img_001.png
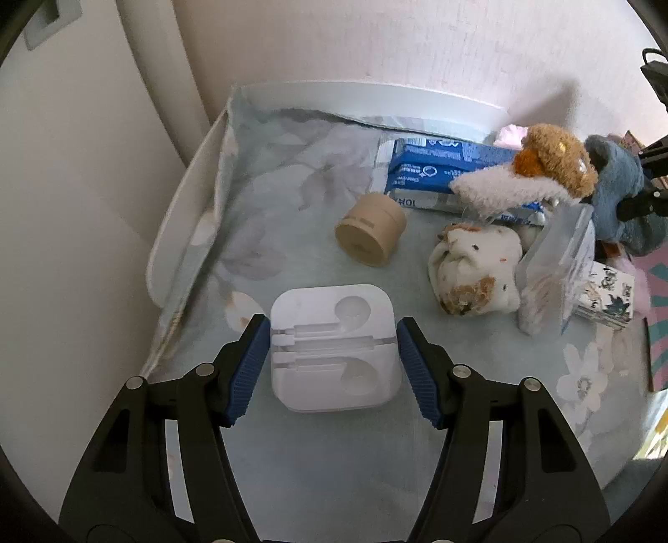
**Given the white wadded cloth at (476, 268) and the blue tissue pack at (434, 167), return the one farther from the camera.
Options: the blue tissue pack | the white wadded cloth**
the blue tissue pack

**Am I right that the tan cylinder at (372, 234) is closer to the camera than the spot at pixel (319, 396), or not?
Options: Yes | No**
No

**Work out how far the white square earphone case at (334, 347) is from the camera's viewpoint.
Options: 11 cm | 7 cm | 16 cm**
11 cm

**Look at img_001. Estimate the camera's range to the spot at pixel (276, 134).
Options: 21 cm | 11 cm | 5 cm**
21 cm

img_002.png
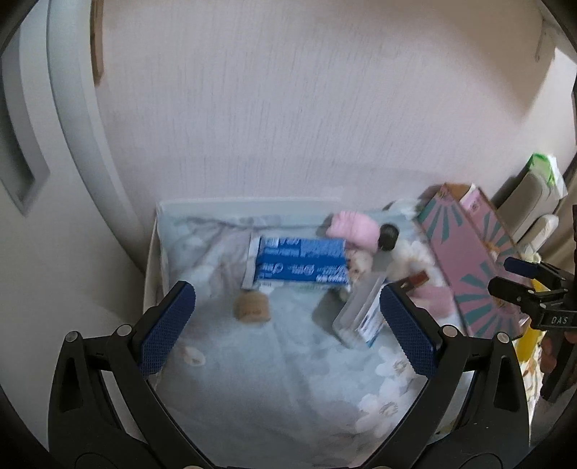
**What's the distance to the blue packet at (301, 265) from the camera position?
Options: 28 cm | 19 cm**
28 cm

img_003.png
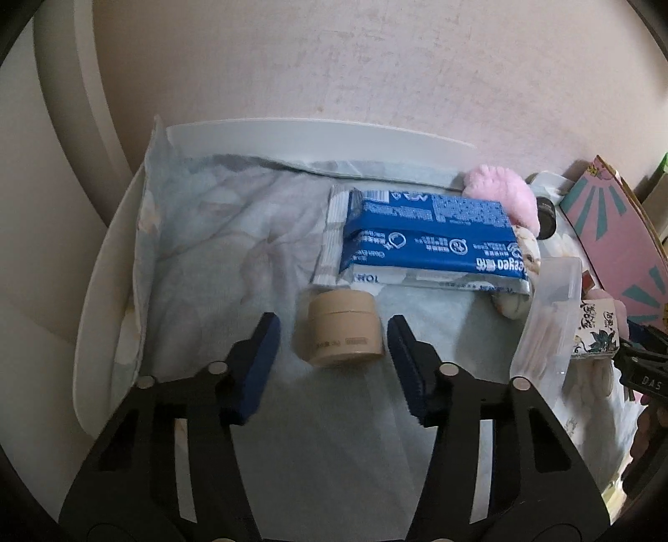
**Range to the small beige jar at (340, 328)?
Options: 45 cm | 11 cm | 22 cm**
11 cm

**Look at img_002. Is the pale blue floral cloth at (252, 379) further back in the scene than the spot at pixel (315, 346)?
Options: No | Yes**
No

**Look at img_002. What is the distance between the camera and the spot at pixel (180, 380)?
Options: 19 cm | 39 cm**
19 cm

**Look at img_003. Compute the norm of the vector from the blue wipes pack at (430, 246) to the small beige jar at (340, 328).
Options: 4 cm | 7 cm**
7 cm

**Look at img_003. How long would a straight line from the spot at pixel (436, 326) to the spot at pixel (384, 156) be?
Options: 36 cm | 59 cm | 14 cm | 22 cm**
14 cm

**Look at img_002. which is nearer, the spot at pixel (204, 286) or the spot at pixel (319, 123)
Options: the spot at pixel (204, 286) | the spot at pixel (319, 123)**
the spot at pixel (319, 123)

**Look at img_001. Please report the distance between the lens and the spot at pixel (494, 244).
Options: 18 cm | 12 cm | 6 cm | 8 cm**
12 cm

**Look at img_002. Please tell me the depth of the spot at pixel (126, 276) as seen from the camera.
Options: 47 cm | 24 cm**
24 cm

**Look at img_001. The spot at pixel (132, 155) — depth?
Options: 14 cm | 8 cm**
14 cm

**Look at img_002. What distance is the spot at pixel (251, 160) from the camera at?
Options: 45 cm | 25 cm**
25 cm

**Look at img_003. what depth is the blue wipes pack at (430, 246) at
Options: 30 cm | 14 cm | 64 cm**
14 cm

